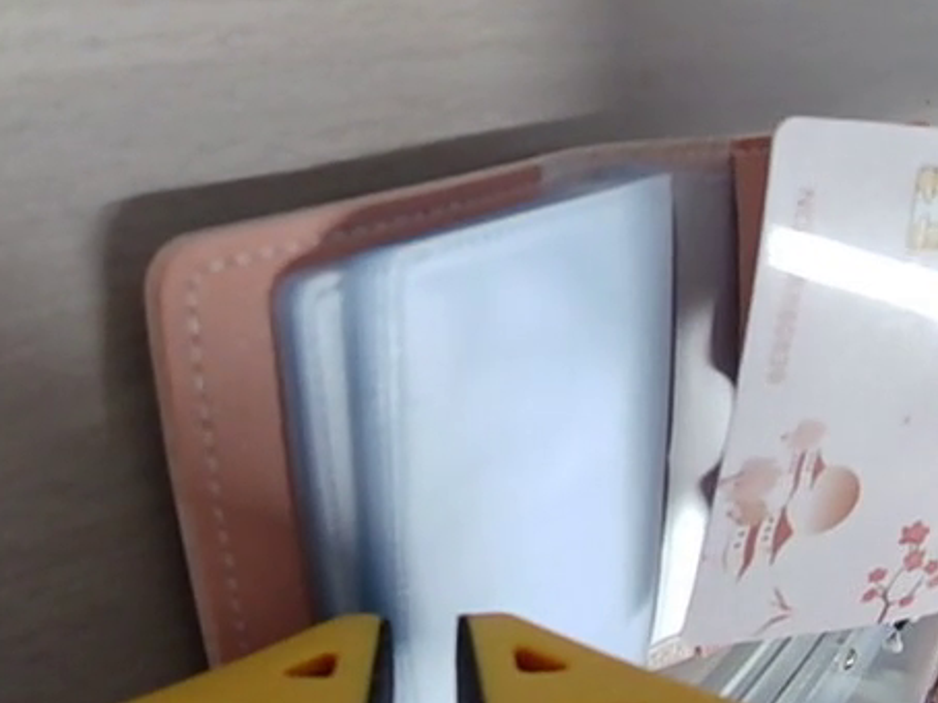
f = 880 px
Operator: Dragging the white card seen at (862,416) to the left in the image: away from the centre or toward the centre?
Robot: Toward the centre
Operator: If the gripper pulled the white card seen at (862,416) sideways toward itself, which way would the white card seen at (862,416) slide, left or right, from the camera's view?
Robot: Left
